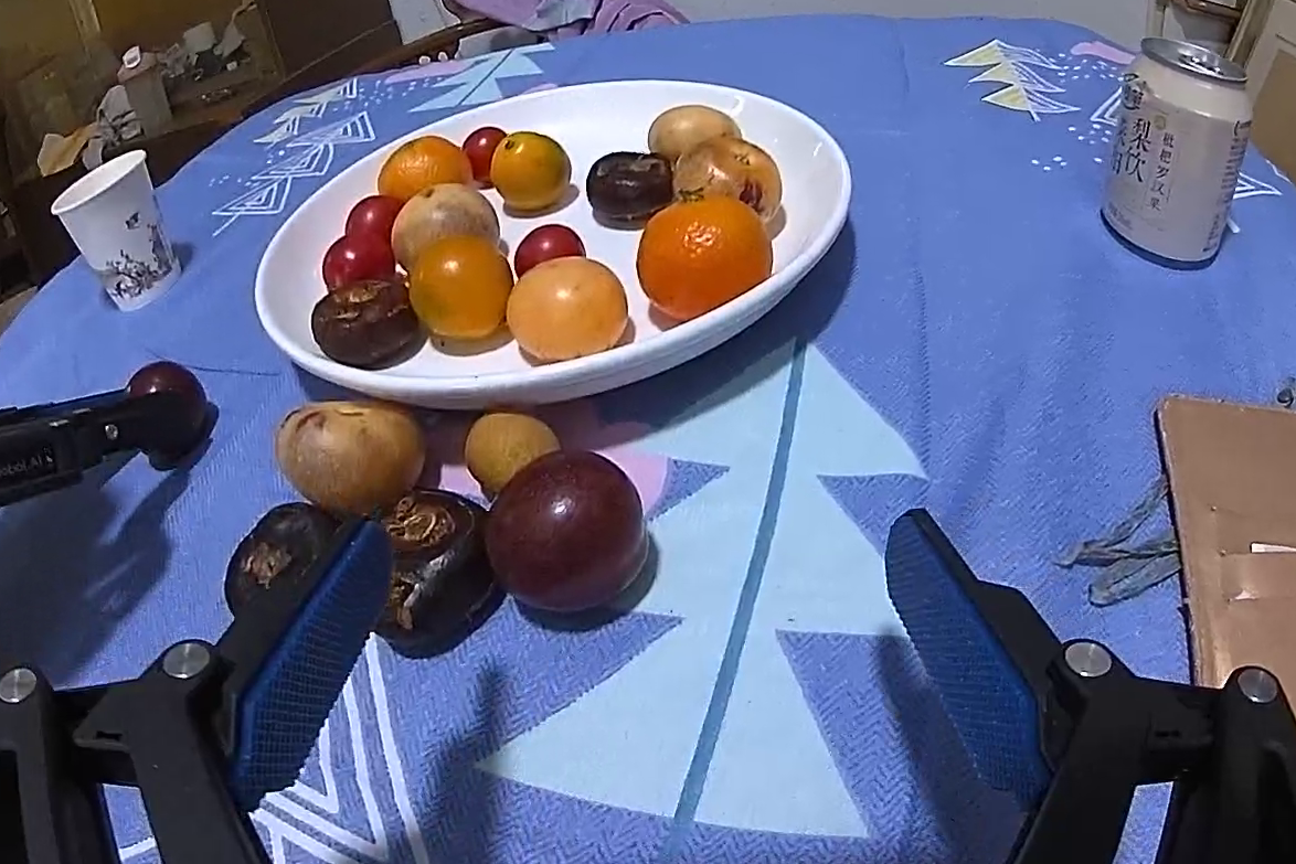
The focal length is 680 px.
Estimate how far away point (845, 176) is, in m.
0.249
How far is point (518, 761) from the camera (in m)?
0.134
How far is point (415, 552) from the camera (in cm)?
16.0
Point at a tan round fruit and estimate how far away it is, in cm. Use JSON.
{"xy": [505, 440], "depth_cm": 18.3}
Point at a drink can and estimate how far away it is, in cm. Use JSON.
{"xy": [1186, 102], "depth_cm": 19.3}
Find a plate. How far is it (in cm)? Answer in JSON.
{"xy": [603, 117], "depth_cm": 36.7}
